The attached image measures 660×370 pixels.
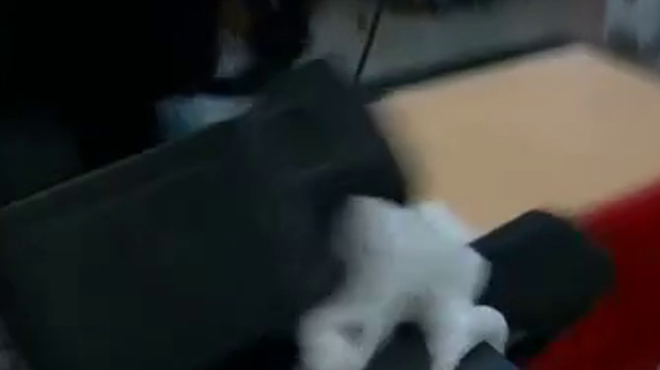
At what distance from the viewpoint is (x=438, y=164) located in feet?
3.373

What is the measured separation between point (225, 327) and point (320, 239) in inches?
0.83

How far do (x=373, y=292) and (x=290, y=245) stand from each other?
0.015 metres

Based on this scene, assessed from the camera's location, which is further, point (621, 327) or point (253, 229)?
point (621, 327)

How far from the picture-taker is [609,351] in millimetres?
582

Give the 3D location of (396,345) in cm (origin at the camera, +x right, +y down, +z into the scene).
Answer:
(1.0, 2.4, 9.4)

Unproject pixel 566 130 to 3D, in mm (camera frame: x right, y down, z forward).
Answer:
(398, -90, 1071)

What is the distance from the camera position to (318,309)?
0.328 ft

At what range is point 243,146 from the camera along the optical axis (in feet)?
0.321

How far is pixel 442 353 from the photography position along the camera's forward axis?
9.1 cm

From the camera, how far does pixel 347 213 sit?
9.9cm

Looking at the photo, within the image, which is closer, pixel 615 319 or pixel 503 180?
pixel 615 319

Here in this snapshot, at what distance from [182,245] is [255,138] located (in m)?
0.020

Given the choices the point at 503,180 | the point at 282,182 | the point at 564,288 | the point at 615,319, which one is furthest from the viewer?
the point at 503,180

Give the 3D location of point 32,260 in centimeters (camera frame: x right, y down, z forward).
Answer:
(-4.5, 1.2, 9.9)

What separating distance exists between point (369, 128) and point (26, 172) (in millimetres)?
114

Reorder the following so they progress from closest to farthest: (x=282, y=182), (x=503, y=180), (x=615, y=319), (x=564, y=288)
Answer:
(x=282, y=182) → (x=564, y=288) → (x=615, y=319) → (x=503, y=180)

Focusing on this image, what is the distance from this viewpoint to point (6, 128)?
0.170 m

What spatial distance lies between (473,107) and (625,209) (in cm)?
66.8

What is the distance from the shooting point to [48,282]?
9.9cm

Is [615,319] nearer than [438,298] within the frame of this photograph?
No

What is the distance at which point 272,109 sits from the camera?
9.9 cm
